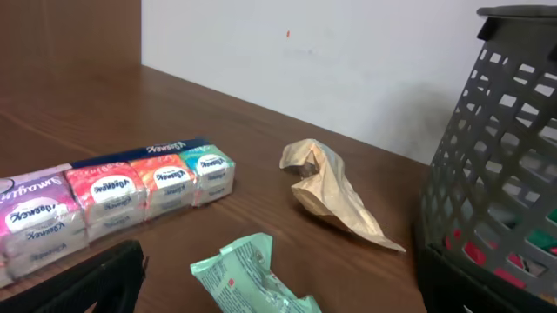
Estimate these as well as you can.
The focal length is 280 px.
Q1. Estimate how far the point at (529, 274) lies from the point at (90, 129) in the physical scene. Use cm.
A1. around 53.7 cm

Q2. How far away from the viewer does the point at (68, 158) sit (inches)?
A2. around 14.3 in

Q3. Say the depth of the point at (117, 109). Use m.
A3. around 0.497 m

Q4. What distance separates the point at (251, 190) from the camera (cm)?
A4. around 39.3 cm

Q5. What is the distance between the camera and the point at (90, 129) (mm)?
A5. around 428 mm

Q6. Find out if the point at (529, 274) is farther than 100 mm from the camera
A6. yes

